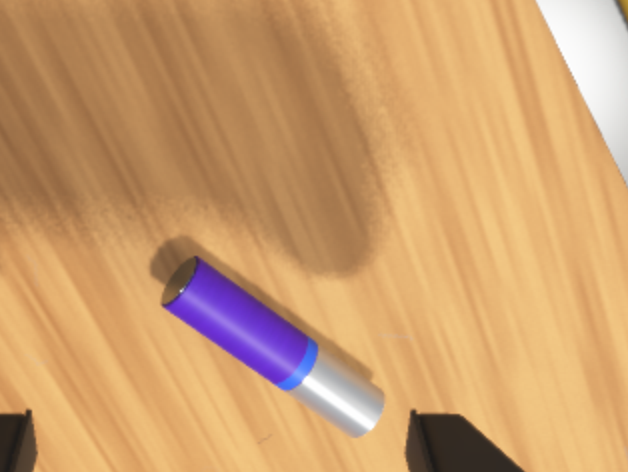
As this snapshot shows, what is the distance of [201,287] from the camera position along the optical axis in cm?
14.3

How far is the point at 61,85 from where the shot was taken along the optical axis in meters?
0.13

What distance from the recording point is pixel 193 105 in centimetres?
13.7

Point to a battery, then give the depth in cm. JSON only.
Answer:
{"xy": [273, 347], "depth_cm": 14.9}

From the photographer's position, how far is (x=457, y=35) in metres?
0.14

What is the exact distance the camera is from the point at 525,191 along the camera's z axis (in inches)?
5.88

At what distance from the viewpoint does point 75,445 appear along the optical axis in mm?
169

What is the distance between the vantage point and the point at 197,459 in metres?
0.17

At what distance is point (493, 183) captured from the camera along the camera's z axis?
0.486 feet
